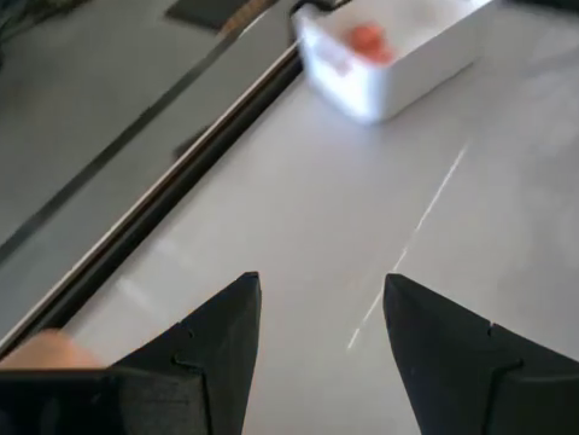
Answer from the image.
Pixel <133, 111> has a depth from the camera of 182.3 centimetres.
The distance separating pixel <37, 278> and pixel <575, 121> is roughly 157.5 centimetres.
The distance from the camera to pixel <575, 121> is 39.7 centimetres.
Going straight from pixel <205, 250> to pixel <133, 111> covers 166.9 centimetres.
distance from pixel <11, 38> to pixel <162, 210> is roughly 268.2 centimetres
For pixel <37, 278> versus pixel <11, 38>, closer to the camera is pixel <37, 278>.
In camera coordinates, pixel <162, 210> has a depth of 40.7 centimetres.
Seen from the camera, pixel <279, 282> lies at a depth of 34.9 centimetres.
